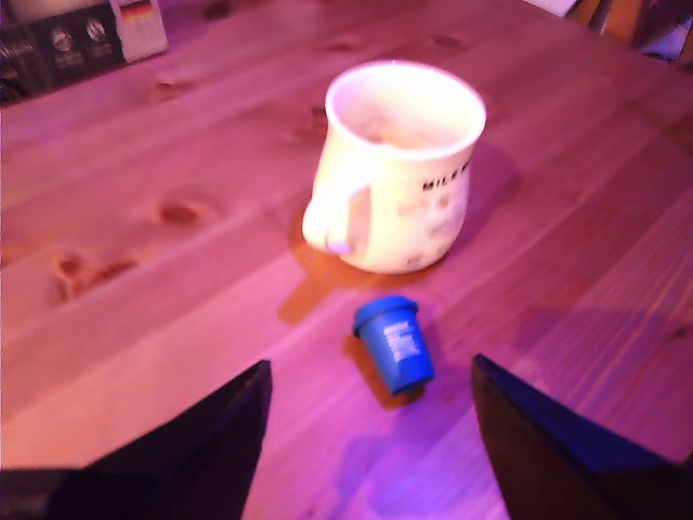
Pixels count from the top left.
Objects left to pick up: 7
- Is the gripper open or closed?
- It's open.
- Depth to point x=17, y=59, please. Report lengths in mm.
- about 356 mm
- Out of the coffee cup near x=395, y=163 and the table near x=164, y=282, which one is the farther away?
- the table
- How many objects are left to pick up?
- There are 7 objects left to pick up.
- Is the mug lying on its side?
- No, the mug is standing upright.
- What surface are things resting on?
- They are on a wooden surface with visible knots and planks.
